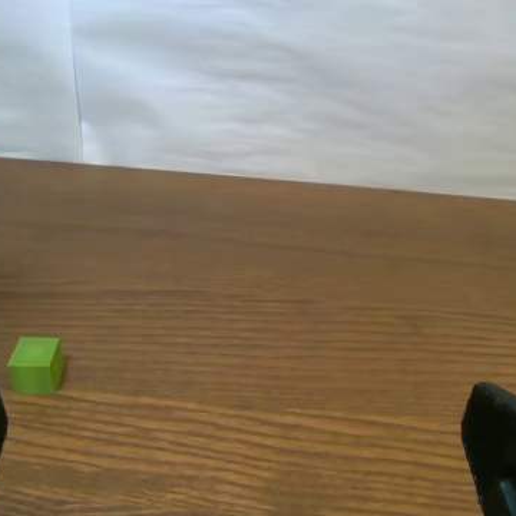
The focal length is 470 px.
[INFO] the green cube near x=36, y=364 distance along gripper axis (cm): 15.7
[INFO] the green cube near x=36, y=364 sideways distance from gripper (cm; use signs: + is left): 12.8
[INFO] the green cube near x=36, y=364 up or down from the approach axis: down
